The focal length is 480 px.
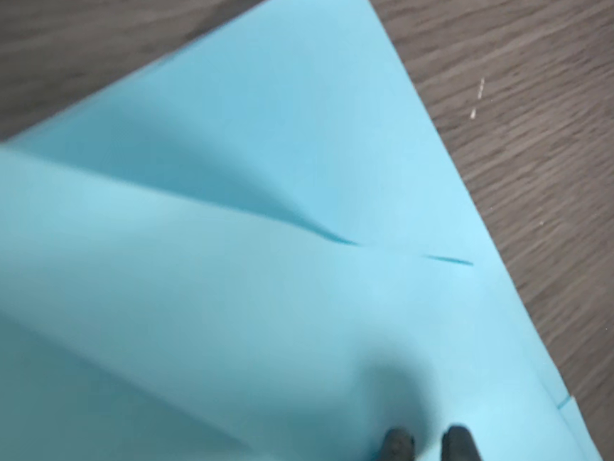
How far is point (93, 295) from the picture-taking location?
0.080 meters

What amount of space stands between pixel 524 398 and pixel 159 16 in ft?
0.347

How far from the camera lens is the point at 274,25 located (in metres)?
0.084

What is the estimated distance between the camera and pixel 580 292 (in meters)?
0.113

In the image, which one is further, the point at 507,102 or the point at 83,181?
the point at 507,102

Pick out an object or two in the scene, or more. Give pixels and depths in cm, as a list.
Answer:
- paper [241,309]: 8.7 cm

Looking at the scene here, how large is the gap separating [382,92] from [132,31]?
0.043 m

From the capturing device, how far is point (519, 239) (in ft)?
0.345

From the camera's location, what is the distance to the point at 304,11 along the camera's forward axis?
85 millimetres

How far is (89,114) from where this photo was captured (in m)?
0.078

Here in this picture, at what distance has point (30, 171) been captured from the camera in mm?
77

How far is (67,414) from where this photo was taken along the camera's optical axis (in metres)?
0.082

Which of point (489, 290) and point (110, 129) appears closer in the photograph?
point (110, 129)

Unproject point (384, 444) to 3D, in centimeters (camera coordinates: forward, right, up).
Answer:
(9.0, 1.5, -3.6)

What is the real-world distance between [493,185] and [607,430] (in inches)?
3.00

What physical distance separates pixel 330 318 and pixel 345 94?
39 mm

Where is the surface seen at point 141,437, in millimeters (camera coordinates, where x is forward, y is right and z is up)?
(85, -24, -29)

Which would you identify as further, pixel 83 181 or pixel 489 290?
pixel 489 290
